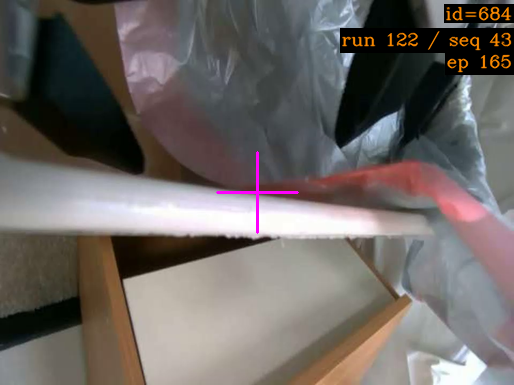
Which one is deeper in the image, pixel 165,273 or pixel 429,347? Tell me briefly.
Pixel 429,347 is farther.
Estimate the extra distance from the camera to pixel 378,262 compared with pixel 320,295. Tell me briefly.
That's about 0.143 m.
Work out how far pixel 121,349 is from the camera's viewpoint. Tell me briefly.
That's 0.229 m.
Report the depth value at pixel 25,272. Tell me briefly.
Close to 0.493 m.
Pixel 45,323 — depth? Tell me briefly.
0.521 m.
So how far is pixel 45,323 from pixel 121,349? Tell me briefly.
roughly 0.436 m
